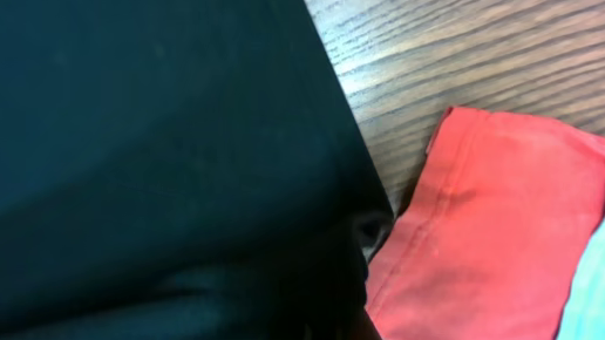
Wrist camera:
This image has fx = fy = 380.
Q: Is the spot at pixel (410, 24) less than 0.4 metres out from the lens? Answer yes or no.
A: Yes.
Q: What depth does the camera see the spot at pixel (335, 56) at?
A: 20.2 centimetres.
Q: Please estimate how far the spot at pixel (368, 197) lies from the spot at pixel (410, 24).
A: 9.3 centimetres.
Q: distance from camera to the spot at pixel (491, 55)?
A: 19.0 centimetres.
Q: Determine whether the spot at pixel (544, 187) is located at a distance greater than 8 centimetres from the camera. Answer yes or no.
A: Yes.
